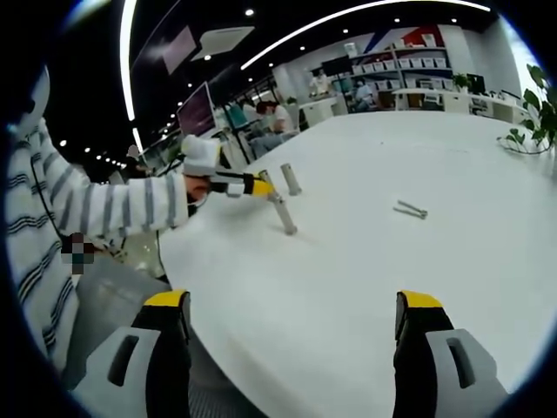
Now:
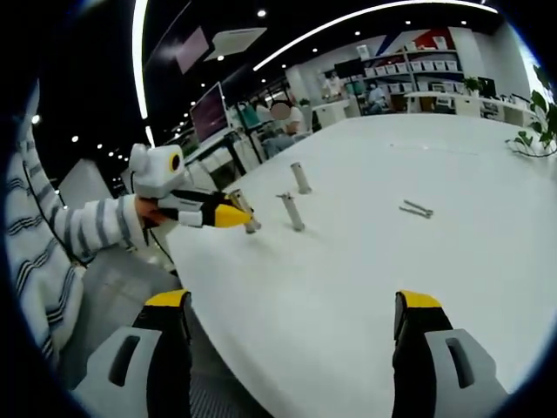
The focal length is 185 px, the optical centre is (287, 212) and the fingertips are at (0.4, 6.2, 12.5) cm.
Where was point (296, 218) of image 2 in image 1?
[287, 221]
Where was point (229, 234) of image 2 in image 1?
[220, 238]
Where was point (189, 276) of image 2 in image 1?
[180, 280]
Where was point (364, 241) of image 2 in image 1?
[358, 244]
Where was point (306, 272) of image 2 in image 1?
[301, 276]
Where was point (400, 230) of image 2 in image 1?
[395, 232]
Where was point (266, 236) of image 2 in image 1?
[257, 240]
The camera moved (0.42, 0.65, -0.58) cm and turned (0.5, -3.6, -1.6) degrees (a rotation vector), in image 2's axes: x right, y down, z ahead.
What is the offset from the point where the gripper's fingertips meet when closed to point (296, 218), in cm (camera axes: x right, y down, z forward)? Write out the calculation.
Match in image 1: (287, 221)
Lens distortion: small
Corrected for the turn = (287, 221) rotated by (-0.5, 3.6, 1.6) degrees = (298, 223)
Shift in y = 223 - 218 = 5 px, too small to triangulate
Depth by eye ≈ 27.4 cm
Right of the camera = (x - centre x) · depth / focal length = (296 - 287) · 27.4 / 185 = 1.3 cm
Down from the camera = (y - centre y) · depth / focal length = (218 - 212) · 27.4 / 185 = 0.9 cm
From the fingertips = (right, down, depth) - fingertips = (1.3, 0.9, 27.4) - (0.4, 6.2, 12.5) = (0.9, -5.3, 14.9) cm
Would the fingertips close on that exact spot? no
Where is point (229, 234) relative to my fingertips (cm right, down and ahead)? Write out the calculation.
Match in image 1: (220, 238)
Lens distortion: small
Corrected for the turn = (220, 238) rotated by (-0.5, 3.6, 1.6) degrees = (232, 237)
Shift in x = 232 - 229 = 3 px, too small to triangulate
Depth by eye ≈ 35.7 cm
Right of the camera ≈ -11.7 cm
Down from the camera ≈ 4.4 cm
From the fingertips = (right, down, depth) - fingertips = (-11.7, 4.4, 35.7) - (0.4, 6.2, 12.5) = (-12.1, -1.8, 23.2) cm
Would the fingertips close on that exact spot? no
